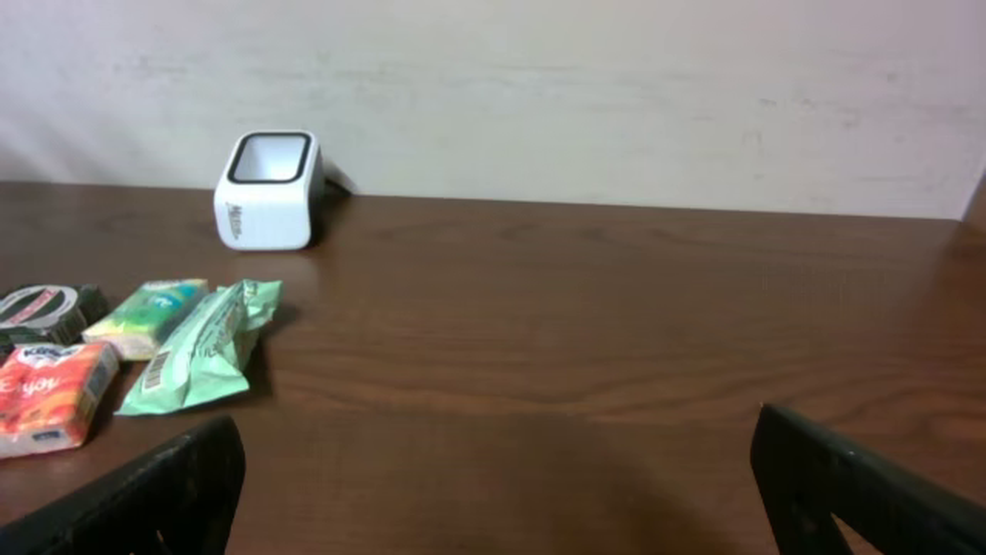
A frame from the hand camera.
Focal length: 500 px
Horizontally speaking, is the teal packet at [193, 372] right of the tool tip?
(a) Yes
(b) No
b
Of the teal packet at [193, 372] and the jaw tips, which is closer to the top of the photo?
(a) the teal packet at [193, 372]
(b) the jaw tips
a
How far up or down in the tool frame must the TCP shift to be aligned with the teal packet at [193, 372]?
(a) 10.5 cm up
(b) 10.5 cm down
b
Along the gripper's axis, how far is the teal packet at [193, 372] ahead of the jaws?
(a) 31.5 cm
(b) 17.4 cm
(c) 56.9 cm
b
